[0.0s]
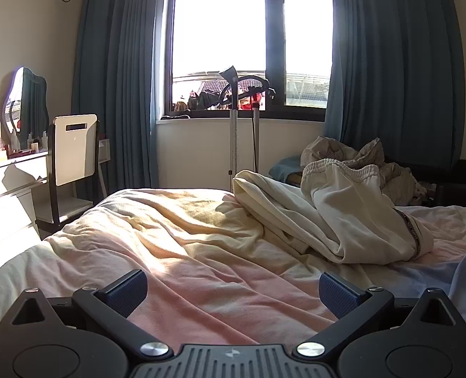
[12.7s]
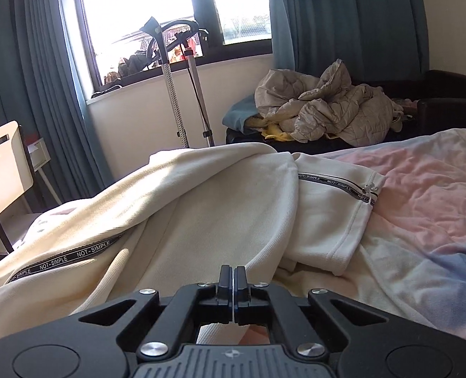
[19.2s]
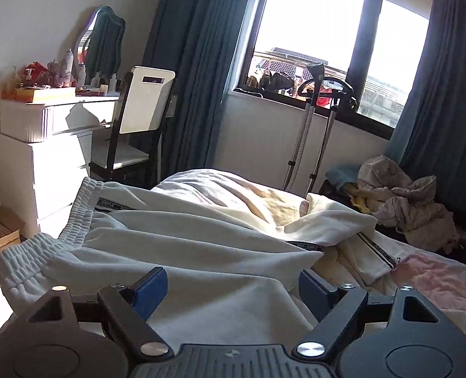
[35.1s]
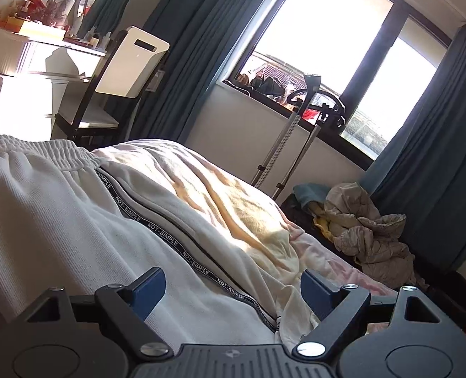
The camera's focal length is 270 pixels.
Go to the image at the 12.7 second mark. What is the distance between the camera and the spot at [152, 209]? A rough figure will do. The depth is 0.3 m.
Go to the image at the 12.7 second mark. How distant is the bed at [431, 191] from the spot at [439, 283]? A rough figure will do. approx 0.2 m
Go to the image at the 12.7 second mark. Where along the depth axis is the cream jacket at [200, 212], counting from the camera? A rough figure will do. It's about 0.3 m away.
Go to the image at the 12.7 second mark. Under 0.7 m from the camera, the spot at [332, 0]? no
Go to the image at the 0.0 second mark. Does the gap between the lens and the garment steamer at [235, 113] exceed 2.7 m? no
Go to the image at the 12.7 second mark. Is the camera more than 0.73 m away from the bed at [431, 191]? no
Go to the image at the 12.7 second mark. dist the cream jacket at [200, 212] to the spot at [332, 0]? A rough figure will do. I get 1.6 m.
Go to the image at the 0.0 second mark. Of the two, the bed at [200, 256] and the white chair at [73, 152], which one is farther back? The white chair is further away.
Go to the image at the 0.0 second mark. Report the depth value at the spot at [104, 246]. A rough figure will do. 0.4 m from the camera.
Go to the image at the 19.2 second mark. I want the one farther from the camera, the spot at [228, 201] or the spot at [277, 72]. That would be the spot at [277, 72].
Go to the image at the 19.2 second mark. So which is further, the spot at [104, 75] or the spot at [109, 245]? My answer is the spot at [104, 75].
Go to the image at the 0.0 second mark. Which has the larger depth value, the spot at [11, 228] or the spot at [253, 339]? Probably the spot at [11, 228].
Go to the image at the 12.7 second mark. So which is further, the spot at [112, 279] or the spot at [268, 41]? My answer is the spot at [268, 41].
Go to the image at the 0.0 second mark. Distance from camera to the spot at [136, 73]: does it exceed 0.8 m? yes
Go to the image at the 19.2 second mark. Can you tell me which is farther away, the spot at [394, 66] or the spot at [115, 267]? The spot at [394, 66] sits farther back.
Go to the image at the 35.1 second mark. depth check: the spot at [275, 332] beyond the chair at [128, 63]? no
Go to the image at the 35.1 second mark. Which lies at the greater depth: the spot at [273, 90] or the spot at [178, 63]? The spot at [273, 90] is the more distant one.
